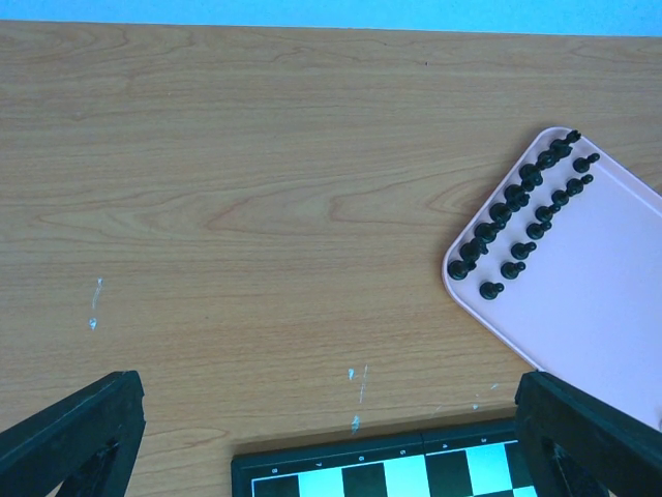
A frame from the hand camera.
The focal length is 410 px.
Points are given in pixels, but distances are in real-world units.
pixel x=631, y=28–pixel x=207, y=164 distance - 48.9 cm.
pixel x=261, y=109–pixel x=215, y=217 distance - 11.4 cm.
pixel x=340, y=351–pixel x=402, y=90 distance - 26.0 cm.
